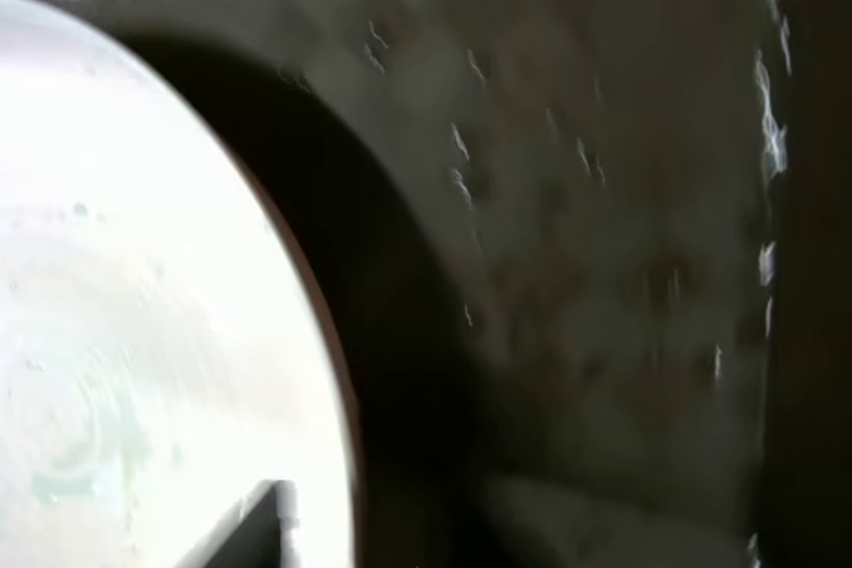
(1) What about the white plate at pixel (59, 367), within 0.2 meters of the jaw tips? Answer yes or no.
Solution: yes
